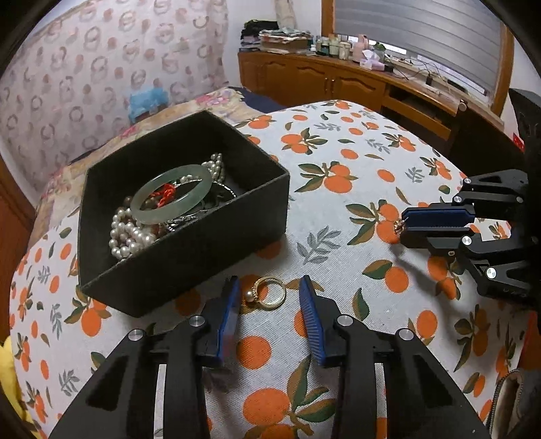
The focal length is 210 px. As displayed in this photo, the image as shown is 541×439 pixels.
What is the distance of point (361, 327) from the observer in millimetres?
72

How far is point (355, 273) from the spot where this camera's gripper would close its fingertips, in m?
0.059

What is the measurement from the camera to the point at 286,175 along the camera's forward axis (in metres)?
0.105

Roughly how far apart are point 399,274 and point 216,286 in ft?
0.427

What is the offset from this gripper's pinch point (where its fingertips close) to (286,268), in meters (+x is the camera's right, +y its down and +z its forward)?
(0.011, -0.009, 0.006)

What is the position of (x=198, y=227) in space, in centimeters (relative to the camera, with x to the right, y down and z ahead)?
(-3.3, -0.1, 9.2)

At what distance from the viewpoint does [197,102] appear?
1.058 m

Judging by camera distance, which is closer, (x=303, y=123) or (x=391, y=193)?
(x=391, y=193)

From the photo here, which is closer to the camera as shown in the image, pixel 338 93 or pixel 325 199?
pixel 325 199

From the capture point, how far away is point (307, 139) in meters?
0.228

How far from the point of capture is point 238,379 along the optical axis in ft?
0.313

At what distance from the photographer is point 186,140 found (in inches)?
6.75

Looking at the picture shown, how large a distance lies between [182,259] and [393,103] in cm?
127.2

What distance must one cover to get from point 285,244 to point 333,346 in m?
0.088

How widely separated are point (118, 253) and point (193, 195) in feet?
0.227

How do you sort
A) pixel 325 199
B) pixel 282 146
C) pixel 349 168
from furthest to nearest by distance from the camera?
pixel 282 146, pixel 349 168, pixel 325 199

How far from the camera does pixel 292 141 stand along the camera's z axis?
0.740 feet

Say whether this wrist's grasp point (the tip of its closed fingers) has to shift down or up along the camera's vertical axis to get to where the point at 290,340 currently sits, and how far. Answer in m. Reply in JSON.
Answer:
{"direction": "down", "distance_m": 0.030}

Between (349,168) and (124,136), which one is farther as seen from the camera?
(124,136)

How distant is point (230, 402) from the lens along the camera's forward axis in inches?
3.41

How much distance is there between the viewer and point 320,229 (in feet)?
0.506

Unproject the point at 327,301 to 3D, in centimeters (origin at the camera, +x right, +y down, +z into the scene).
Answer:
(2.8, 3.5, 9.5)

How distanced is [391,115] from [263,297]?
4.532 feet

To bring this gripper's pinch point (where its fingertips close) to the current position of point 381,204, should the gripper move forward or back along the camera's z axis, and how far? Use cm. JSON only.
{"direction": "forward", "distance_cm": 3.9}

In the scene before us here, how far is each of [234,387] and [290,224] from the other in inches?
4.71

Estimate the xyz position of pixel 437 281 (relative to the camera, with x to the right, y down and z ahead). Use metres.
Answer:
(0.134, 0.041, 0.124)

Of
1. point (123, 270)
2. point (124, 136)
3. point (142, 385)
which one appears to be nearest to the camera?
point (142, 385)
